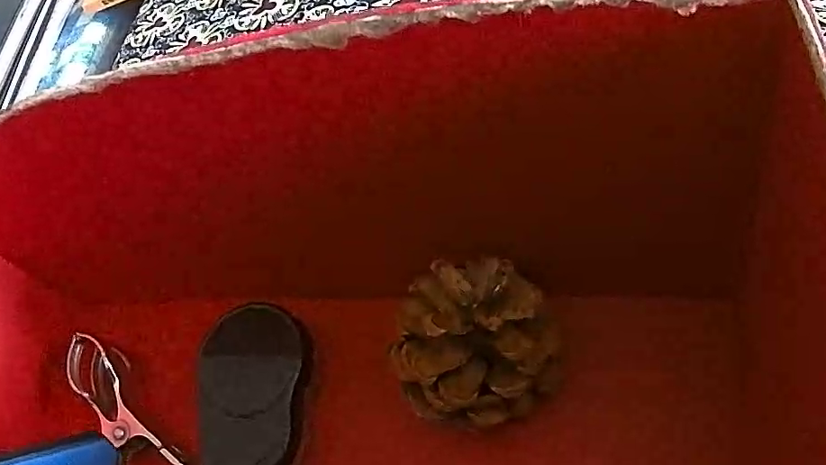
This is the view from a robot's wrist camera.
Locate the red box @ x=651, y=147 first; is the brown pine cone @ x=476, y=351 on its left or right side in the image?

Left.

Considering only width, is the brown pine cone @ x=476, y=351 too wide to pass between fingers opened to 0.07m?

Nope.

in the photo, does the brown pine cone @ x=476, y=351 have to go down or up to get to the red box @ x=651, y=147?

Up.

